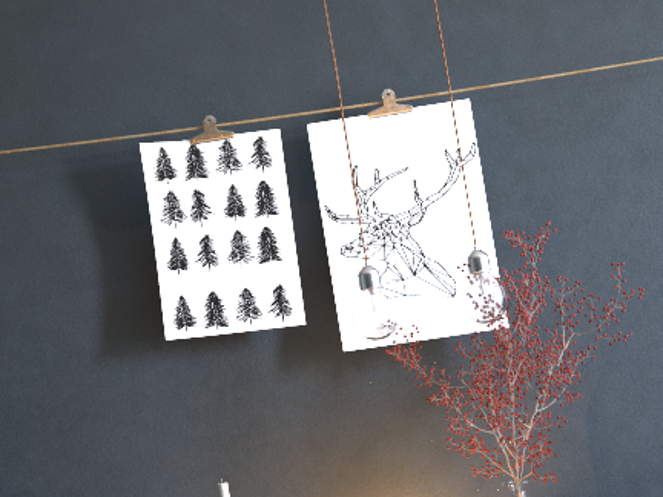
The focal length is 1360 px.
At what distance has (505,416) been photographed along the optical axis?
152 inches

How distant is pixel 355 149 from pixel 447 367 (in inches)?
26.2

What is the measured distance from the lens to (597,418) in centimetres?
385

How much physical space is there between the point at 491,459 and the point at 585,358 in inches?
15.2

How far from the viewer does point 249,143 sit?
383 centimetres

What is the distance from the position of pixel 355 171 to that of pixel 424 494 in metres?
0.93

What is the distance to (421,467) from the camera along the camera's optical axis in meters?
3.84

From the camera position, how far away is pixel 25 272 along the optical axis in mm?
3890

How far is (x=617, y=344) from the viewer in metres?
3.87

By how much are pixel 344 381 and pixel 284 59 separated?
0.94m

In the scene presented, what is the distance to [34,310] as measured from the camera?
3.88 metres

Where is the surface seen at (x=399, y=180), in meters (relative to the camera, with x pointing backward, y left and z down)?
(-3.82, -0.19, -0.19)

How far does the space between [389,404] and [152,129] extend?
41.0 inches

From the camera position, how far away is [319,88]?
3.94 m

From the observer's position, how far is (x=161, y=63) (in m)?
3.95

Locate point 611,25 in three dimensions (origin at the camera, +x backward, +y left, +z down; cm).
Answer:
(-396, -79, -63)

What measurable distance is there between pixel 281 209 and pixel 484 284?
0.80 meters

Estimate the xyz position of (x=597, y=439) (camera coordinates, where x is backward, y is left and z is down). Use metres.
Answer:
(-3.85, -0.74, 0.54)
